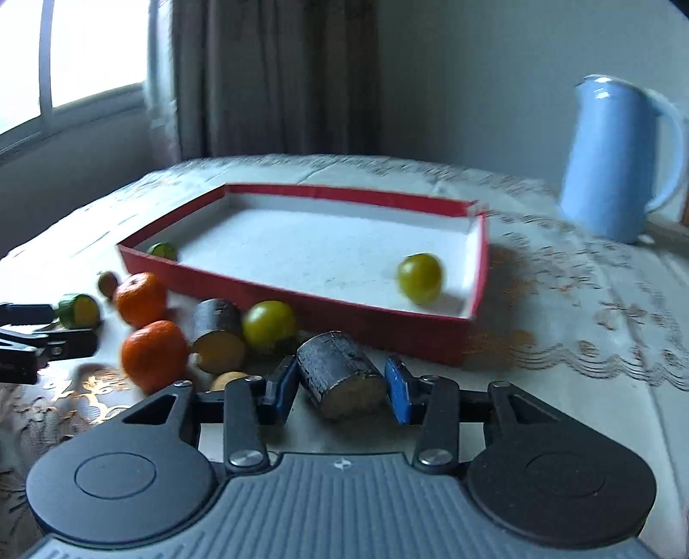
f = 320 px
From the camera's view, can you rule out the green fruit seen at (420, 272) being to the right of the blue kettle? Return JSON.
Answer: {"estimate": "yes"}
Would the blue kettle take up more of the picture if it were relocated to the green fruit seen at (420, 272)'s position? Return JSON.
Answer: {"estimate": "yes"}
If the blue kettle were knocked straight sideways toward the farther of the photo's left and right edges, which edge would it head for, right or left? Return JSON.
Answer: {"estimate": "left"}
